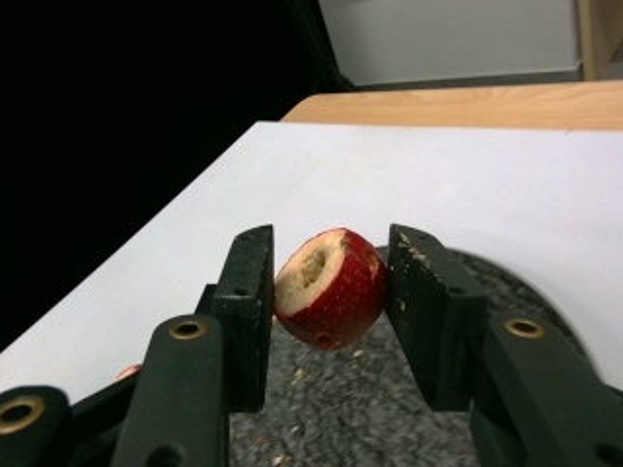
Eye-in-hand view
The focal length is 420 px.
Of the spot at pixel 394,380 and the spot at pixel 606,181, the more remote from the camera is the spot at pixel 606,181.
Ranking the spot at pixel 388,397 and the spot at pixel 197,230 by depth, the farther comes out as the spot at pixel 197,230.
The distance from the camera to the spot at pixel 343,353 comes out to 25.1 cm.
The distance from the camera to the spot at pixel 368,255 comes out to 9.4 cm.
